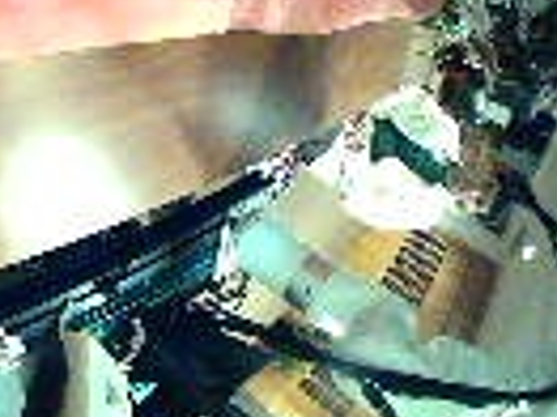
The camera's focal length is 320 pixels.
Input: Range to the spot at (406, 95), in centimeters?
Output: The depth is 131.9 cm.
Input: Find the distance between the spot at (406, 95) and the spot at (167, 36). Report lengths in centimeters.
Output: Around 133.4 cm.
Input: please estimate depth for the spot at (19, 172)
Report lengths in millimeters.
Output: 148 mm, roughly.
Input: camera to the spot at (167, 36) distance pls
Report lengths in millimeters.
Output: I'd say 175 mm.
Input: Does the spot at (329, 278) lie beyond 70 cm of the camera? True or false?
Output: false
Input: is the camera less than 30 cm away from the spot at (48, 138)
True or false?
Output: true
